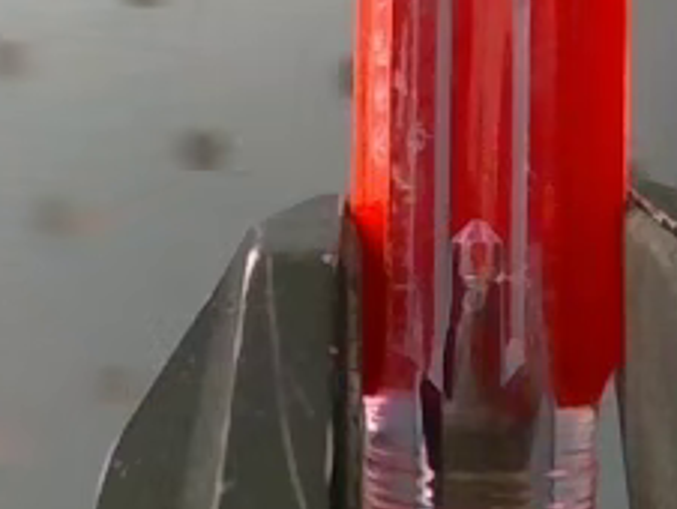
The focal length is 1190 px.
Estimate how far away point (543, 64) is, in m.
0.094
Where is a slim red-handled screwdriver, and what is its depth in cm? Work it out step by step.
Location: (489, 49)
Opposite edges: (348, 201), (624, 205)
Apparent size = √((624 - 348)² + (205 - 201)²) = 276 px
Physical size ≈ 2.3 cm
Distance from the camera = focal length · physical size / apparent size = 1190 · 2.3 / 276 = 9.9 cm
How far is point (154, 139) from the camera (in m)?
0.161
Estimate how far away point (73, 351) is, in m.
0.164
